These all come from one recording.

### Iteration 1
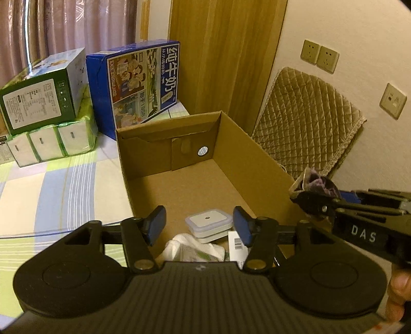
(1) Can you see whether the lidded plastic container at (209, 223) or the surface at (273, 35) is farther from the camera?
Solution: surface at (273, 35)
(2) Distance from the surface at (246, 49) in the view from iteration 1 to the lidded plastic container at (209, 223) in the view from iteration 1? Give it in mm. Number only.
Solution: 707
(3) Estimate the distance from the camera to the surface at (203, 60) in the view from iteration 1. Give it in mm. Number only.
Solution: 639

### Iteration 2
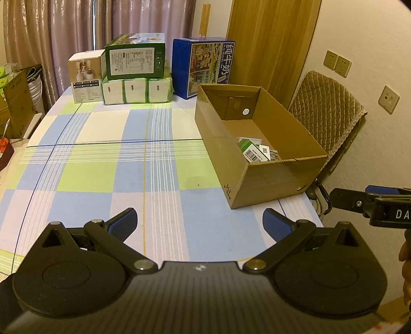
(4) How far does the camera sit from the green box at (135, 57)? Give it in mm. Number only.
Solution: 536
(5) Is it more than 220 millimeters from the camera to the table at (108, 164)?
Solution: Yes.
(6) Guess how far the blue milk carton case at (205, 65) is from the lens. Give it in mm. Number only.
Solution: 673
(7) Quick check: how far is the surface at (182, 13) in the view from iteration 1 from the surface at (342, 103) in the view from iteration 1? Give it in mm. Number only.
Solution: 607
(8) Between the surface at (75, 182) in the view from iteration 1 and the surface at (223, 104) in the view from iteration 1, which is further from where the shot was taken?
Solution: surface at (223, 104) in the view from iteration 1
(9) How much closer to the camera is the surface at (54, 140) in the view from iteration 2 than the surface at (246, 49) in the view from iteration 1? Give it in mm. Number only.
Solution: 209
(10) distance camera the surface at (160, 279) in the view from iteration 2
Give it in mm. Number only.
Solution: 53
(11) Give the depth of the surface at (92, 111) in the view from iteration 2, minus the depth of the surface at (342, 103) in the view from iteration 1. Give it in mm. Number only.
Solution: 102
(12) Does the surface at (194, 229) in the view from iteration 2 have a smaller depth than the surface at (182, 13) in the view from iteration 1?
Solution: Yes.
